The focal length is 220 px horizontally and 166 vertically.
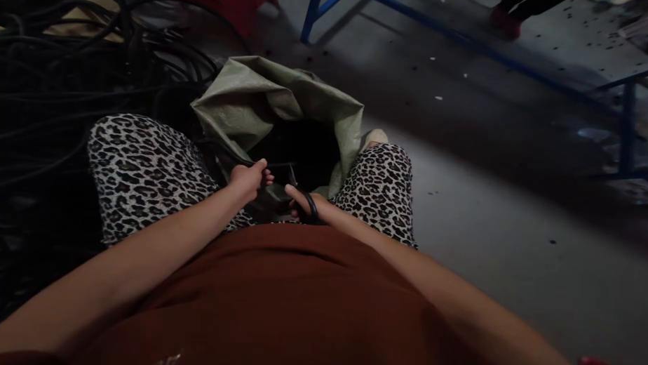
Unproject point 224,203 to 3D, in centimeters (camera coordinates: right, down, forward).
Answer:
(-14.8, 4.1, 32.8)

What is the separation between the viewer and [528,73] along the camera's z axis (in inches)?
49.74

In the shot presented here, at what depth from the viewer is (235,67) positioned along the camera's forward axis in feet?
1.334

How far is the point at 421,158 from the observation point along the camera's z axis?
105.1 centimetres

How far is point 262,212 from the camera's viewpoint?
619mm

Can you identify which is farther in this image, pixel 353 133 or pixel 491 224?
pixel 491 224

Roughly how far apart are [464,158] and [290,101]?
983 mm

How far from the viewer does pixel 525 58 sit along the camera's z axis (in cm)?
127.5

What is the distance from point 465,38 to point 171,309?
5.827 feet

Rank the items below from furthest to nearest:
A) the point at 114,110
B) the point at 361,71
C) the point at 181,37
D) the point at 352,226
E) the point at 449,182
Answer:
the point at 449,182, the point at 361,71, the point at 181,37, the point at 114,110, the point at 352,226

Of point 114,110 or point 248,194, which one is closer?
point 248,194

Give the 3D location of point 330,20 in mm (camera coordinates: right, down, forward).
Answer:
(38, -1039, 928)

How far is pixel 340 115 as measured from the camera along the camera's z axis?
55.4 cm

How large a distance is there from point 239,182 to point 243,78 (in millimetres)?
276

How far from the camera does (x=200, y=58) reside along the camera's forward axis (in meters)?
0.725

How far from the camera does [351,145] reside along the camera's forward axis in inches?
21.47

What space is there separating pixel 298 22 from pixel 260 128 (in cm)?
86.5

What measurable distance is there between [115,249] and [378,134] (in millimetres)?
877

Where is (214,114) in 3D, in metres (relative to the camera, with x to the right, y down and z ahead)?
(-0.253, -0.206, 0.464)

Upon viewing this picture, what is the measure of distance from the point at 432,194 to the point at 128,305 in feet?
3.290

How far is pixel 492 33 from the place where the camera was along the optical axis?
1.200 metres

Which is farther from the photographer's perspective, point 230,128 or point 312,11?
point 312,11

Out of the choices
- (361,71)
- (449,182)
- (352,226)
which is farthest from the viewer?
(449,182)
